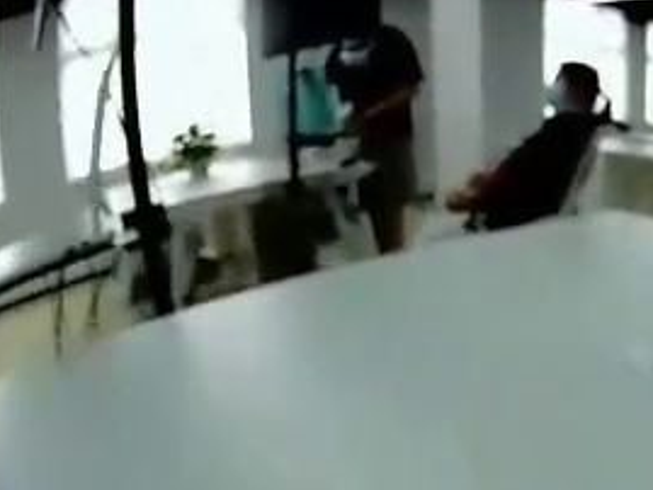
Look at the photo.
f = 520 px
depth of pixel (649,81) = 4.8 m
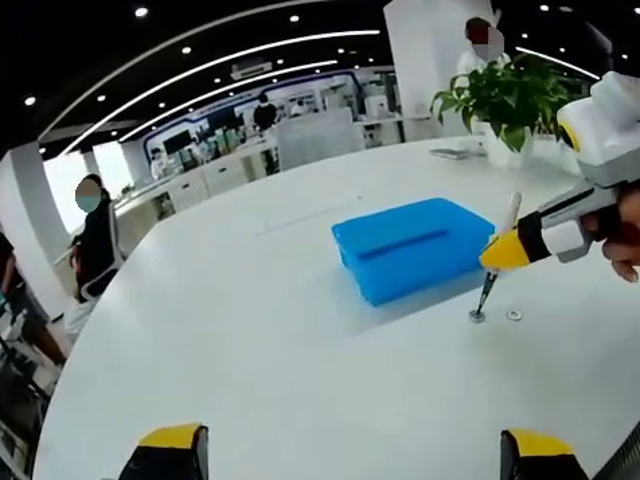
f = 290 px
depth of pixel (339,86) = 5.1 m
